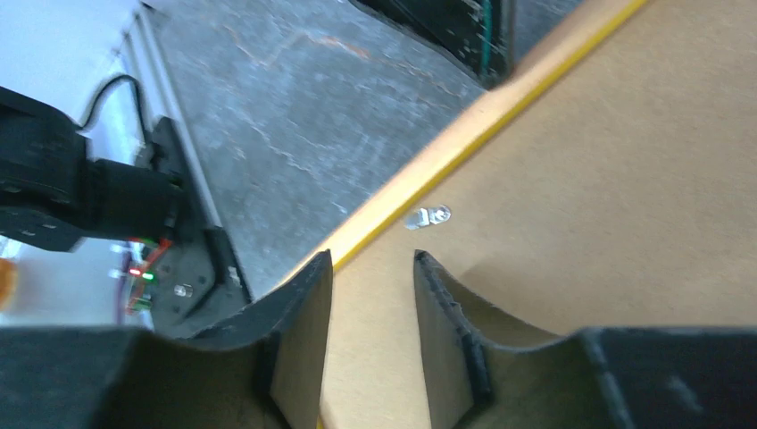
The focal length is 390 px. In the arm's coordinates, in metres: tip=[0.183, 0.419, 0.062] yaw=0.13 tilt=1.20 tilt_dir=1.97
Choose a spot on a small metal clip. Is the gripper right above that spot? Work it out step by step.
Small metal clip: pixel (427, 216)
Spot straight below the gripper: (423, 268)
Error right in the picture ≈ 0.003 m
Error up in the picture ≈ 0.025 m
Picture right, in the arm's axes = (cos(yaw), sin(yaw)) = (cos(0.13), sin(0.13)) = (0.992, 0.130)
Picture up, in the arm's axes = (-sin(yaw), cos(yaw)) = (-0.130, 0.992)
Move = error right × picture right + error up × picture up = 0.003 × (0.992, 0.130) + 0.025 × (-0.130, 0.992) = (0.000, 0.025) m
Target = tip + move = (0.183, 0.419) + (0.000, 0.025) = (0.183, 0.444) m
Length of the move = √(0.000² + 0.025²) = 0.025 m
Lined up (within 0.02 m)? 0.025 ≥ 0.02, so no
